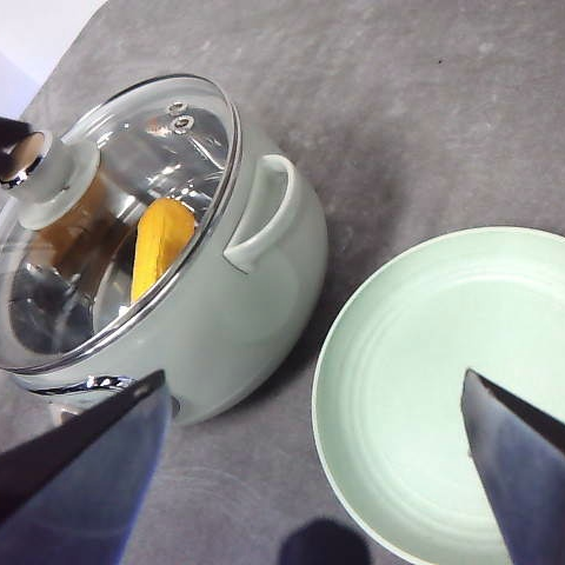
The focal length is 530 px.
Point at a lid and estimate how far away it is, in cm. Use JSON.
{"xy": [108, 211], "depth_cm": 44.6}
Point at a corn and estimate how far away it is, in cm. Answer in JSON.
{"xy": [160, 245], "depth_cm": 40.4}
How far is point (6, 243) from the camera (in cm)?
40.8
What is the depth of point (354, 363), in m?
0.361
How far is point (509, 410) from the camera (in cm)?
9.9
